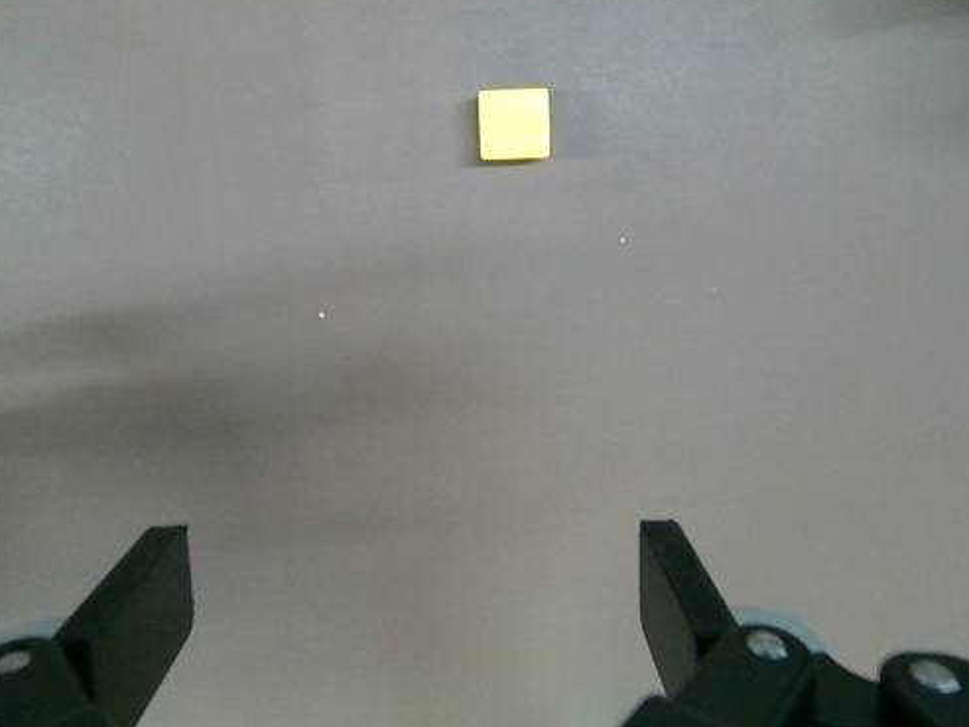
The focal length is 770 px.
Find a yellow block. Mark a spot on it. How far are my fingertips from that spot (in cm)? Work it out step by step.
Where the fingertips would meet: pixel (415, 536), depth ≈ 16.4 cm
Yellow block: pixel (511, 113), depth ≈ 54.5 cm
Ahead = object depth - fingertip depth = 54.5 - 16.4 = 38.1 cm
Right of the fingertips ≈ 4.3 cm
Down from the fingertips ≈ -16.4 cm
Distance = √(ahead² + right² + down²) = √(38.1² + 4.3² + (-16.4)²) = 41.7 cm
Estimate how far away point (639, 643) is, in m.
0.647
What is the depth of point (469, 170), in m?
0.594
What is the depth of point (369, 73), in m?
0.586
